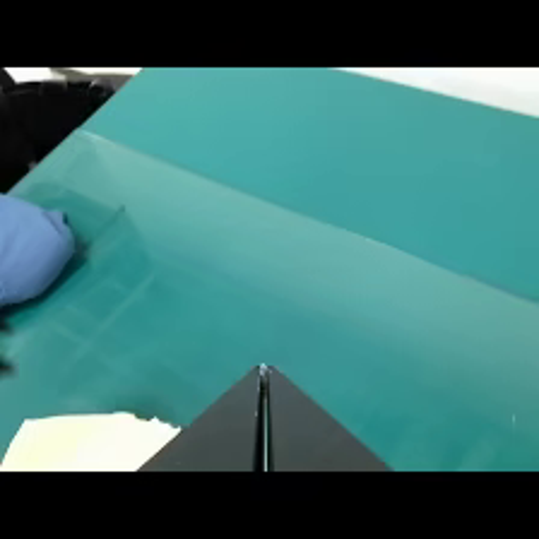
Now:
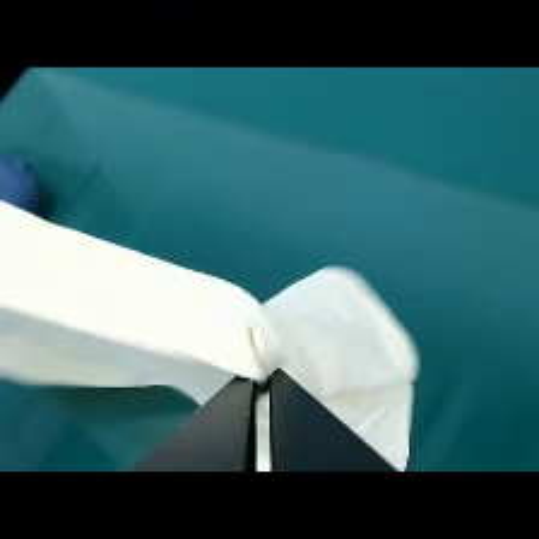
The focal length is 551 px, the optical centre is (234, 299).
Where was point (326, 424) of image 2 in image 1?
on the gripper
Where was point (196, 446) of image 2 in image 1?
on the gripper
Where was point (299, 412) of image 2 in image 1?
on the gripper
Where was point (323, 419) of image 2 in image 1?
on the gripper
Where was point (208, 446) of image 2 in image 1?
on the gripper
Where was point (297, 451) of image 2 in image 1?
on the gripper
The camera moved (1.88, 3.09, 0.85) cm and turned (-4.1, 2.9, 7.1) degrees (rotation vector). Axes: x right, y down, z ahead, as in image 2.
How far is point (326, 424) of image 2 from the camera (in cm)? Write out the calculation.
Match in image 1: it moves with the camera, so can't triangulate
Depth by eye ≈ 12.6 cm
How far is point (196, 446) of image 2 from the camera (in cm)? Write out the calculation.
Match in image 1: it moves with the camera, so can't triangulate
Depth by eye ≈ 11.3 cm
